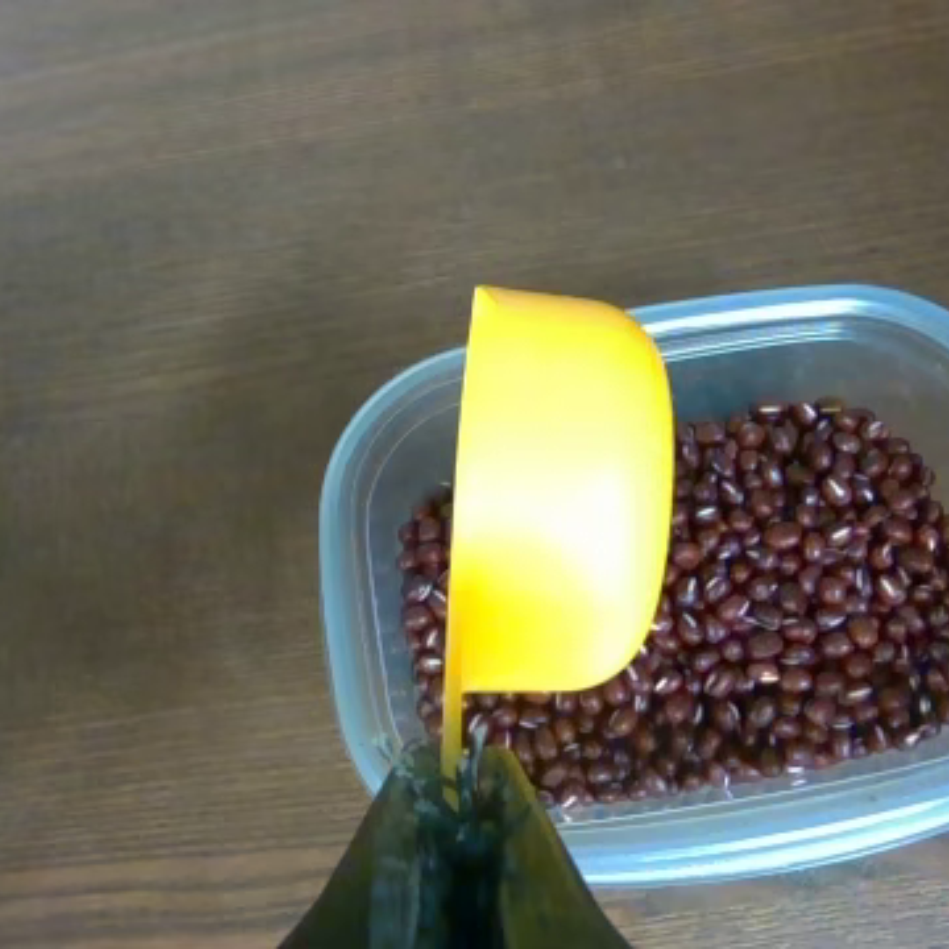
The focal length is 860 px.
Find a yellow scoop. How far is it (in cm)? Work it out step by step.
Position in the image: (562, 465)
Endpoints: (551, 690), (575, 298)
Size in the image = sqrt((575 - 551)**2 + (690 - 298)**2) = 393 px
Actual size ~ 5.4 cm
Distance from the camera = focal length * actual size / size in the image = 860 * 5.4 / 393 = 11.8 cm
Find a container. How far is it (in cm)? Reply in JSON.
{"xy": [860, 344], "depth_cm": 20.2}
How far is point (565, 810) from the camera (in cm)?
19.4
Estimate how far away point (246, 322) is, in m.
0.298
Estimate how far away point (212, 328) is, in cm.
29.9
